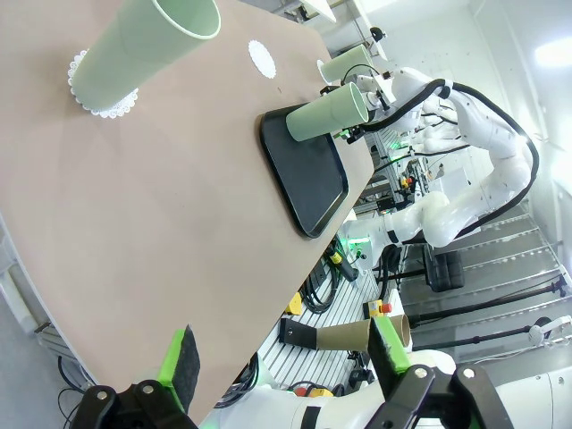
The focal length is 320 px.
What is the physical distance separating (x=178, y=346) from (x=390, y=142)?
281.8 cm

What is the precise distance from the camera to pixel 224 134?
1.601 feet

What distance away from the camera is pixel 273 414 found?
469 mm

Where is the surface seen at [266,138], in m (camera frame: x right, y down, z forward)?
(-0.034, -0.139, 0.564)

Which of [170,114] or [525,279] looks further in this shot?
[525,279]

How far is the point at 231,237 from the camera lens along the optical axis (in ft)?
1.475

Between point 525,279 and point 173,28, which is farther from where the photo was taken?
point 525,279

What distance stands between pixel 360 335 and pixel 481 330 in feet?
10.794

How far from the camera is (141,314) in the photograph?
11.87 inches

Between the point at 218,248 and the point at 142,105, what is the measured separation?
0.691 feet

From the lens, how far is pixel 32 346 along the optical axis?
656 millimetres

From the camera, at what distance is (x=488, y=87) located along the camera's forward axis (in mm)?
3692

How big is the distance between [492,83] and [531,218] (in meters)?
2.058

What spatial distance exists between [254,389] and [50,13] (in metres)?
0.671

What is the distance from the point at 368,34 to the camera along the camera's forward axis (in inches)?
134.56

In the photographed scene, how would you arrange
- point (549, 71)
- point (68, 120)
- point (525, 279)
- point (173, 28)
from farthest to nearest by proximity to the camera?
point (525, 279)
point (549, 71)
point (68, 120)
point (173, 28)

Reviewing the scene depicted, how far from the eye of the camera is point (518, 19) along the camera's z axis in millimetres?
2516

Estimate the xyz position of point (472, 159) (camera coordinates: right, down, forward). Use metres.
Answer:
(2.562, -0.799, 3.918)

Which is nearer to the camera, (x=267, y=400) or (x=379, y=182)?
(x=267, y=400)

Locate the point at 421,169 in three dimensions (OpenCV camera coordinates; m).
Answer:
(1.339, -0.478, 3.005)

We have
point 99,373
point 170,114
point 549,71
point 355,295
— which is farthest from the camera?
point 549,71

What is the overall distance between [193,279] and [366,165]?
0.908 m

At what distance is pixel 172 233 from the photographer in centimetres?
36.3
